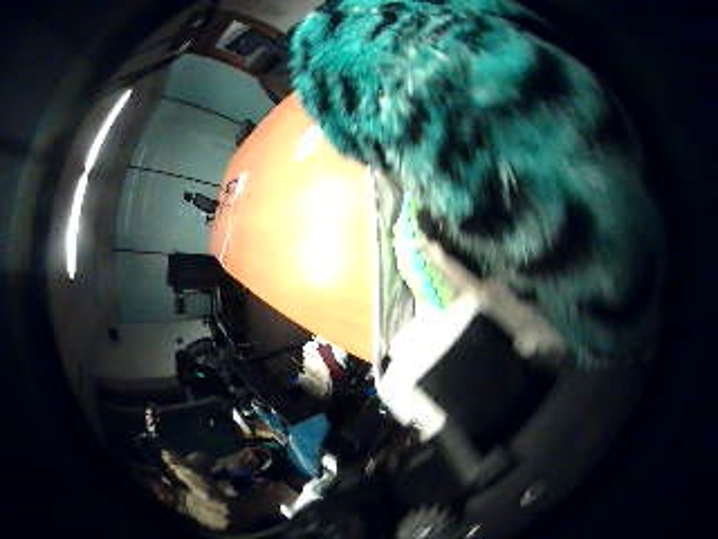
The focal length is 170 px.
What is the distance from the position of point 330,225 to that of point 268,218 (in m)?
0.433

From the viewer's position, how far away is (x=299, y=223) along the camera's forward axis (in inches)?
22.57

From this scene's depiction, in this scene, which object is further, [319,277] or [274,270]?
[274,270]

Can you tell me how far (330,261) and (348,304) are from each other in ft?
0.429

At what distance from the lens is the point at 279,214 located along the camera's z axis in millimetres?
666

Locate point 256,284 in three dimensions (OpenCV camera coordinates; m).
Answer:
(-0.483, 0.096, 0.740)

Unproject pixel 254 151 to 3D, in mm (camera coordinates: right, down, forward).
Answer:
(-841, -932, 1085)

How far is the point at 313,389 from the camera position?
1014 mm

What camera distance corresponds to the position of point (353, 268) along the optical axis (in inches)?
16.73

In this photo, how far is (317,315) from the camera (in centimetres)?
48.5

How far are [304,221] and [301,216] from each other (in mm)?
26

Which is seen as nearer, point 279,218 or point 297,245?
point 297,245

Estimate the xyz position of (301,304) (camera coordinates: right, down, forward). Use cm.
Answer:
(-18.0, 13.2, 53.0)

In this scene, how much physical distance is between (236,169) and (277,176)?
1.210 meters

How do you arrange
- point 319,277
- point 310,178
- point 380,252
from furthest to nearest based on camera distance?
point 310,178 → point 319,277 → point 380,252

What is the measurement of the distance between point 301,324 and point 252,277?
451mm

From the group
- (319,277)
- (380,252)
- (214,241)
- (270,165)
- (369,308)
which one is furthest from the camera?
(214,241)

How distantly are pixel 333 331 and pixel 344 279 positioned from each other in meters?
0.150

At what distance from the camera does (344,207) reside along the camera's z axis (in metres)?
0.459

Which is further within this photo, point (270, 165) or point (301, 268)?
point (270, 165)

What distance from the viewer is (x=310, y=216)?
1.772 feet

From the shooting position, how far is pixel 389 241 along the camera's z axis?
23.2 cm

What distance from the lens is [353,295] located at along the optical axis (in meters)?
0.418
